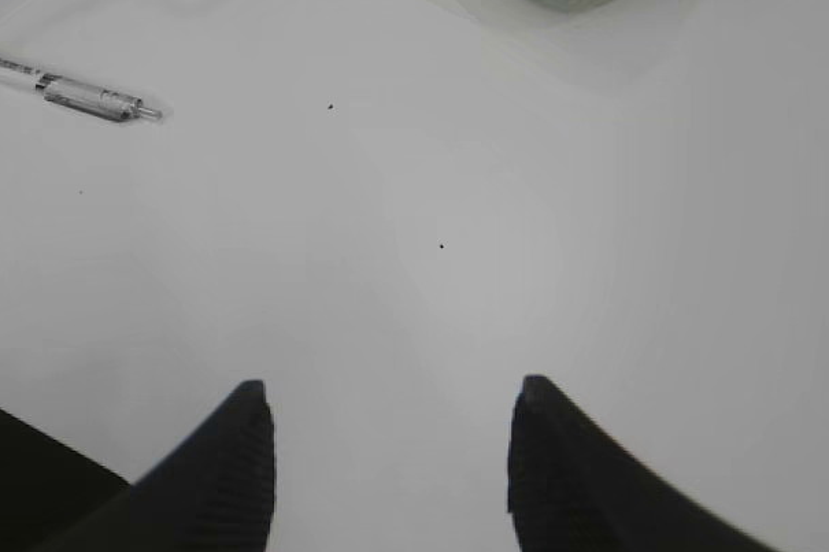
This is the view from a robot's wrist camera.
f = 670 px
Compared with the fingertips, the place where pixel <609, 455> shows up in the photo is lower.
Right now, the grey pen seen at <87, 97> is 319 mm from the gripper tips.
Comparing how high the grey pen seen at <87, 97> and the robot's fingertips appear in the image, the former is higher.
